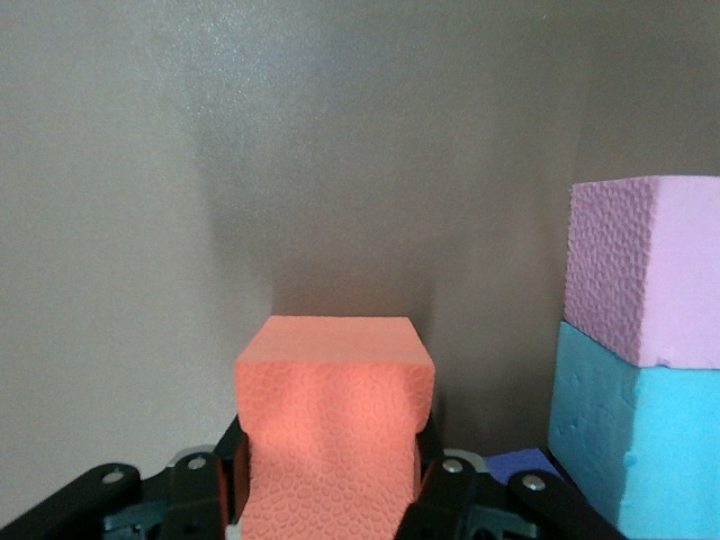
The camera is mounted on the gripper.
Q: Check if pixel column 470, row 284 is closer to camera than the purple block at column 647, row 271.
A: No
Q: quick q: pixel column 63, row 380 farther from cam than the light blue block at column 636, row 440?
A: Yes
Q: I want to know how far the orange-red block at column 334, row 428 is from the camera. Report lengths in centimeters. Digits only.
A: 13
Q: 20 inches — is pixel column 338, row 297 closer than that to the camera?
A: Yes
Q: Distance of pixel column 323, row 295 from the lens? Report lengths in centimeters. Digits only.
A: 18
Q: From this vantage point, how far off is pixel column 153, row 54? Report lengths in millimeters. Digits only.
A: 165
